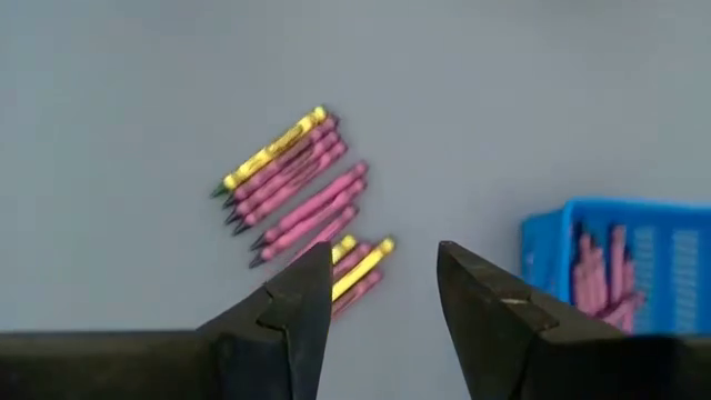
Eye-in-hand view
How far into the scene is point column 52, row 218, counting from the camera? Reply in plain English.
The estimated depth of point column 52, row 218 from the camera is 21.5cm.
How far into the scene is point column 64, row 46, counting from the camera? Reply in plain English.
The estimated depth of point column 64, row 46 from the camera is 21.7cm.
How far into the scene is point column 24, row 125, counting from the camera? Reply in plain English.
The estimated depth of point column 24, row 125 from the camera is 21.4cm.
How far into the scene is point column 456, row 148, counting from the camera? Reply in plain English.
The estimated depth of point column 456, row 148 from the camera is 25.4cm.
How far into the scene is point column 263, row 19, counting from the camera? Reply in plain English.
The estimated depth of point column 263, row 19 from the camera is 23.5cm.
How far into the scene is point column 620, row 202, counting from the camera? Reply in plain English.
The estimated depth of point column 620, row 202 from the camera is 21.0cm.
